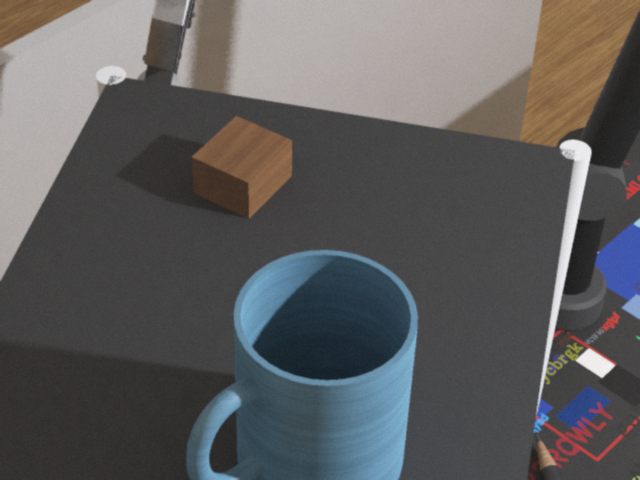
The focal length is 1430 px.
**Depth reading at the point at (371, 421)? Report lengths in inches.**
Approximately 24.6in.

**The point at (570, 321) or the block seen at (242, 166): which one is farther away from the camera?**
The point at (570, 321) lies farther out.

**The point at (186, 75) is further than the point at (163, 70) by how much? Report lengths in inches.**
Around 16.7in deeper.

